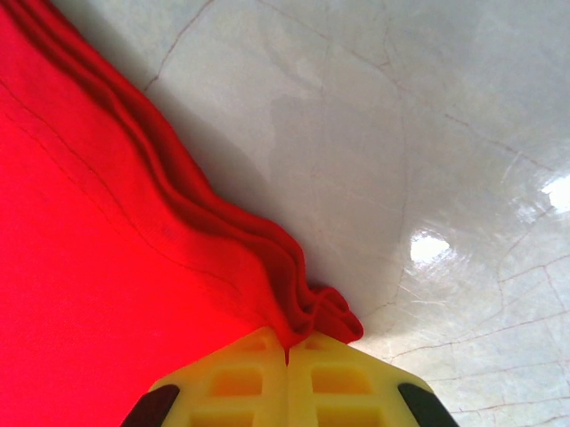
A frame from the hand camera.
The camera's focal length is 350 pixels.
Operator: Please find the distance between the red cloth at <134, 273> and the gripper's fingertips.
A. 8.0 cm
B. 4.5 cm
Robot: B
